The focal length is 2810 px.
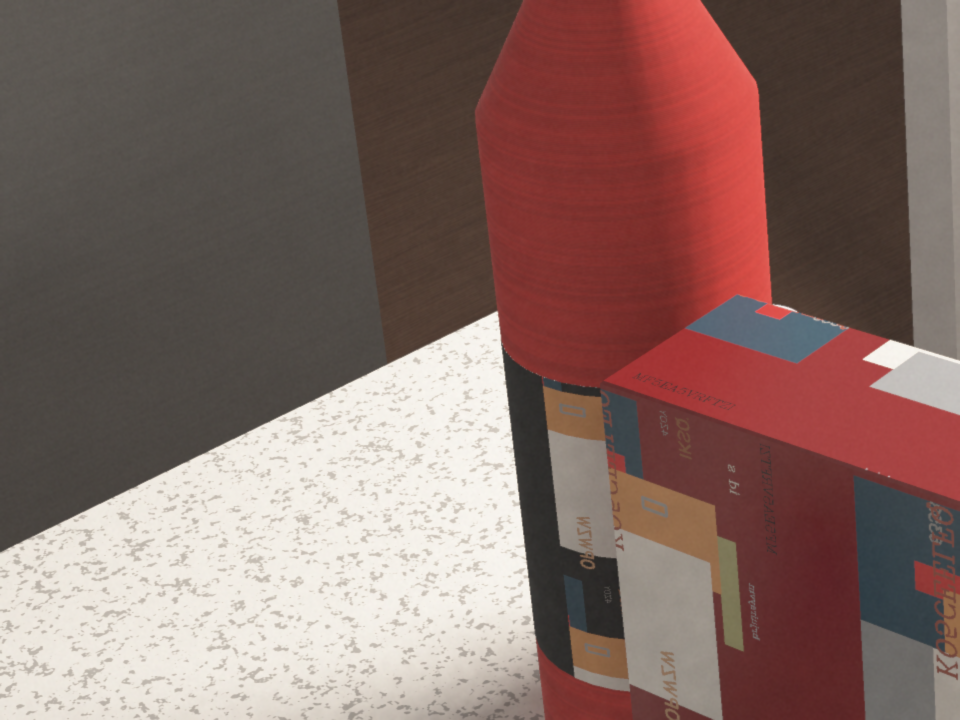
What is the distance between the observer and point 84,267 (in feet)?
4.316

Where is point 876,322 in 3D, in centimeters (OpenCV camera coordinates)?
(45.3, -4.3, 320.9)

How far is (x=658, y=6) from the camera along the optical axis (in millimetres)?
836

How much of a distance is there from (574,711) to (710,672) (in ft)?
0.449

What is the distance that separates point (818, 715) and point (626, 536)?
0.076 meters

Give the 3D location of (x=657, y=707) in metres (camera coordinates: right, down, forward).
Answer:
(0.053, 0.104, 0.839)

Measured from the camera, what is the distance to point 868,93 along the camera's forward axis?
377.9cm

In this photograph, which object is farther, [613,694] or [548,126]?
[613,694]

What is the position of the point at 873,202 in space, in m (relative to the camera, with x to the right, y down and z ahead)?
(0.488, -0.195, 3.484)

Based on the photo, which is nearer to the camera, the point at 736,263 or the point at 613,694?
the point at 736,263

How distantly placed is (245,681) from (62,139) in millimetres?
355

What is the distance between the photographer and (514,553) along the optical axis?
1.083 m

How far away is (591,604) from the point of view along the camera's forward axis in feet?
3.001

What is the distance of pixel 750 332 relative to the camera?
81.0 centimetres

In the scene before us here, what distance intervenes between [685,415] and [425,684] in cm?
26.8

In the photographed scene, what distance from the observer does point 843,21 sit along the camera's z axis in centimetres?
401.1

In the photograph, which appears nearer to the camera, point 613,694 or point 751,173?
point 751,173

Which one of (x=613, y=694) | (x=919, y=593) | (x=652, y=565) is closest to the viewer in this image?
(x=919, y=593)

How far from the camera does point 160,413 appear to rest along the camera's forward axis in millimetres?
1372

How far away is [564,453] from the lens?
2.922ft

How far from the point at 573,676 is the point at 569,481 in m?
0.079

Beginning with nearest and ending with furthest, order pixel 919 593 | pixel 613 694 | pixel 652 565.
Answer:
pixel 919 593, pixel 652 565, pixel 613 694

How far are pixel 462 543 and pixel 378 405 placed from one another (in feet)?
0.402
